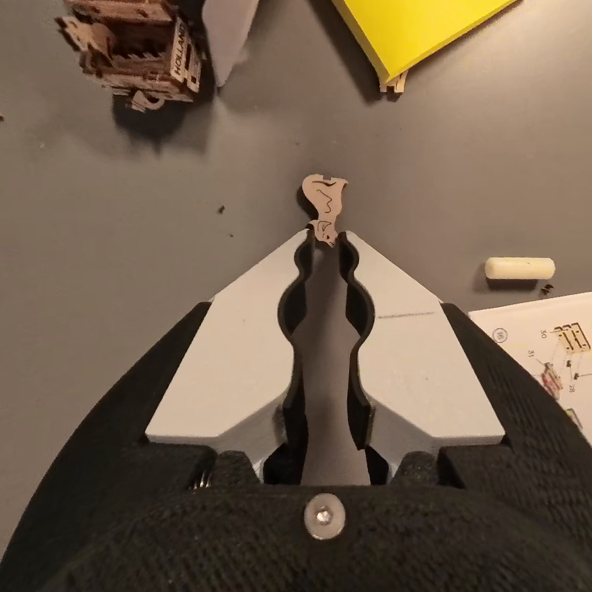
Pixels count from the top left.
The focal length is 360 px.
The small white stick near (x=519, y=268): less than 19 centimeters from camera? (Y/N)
Y

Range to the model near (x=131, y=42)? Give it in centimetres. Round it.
13 centimeters

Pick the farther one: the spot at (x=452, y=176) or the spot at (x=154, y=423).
the spot at (x=452, y=176)

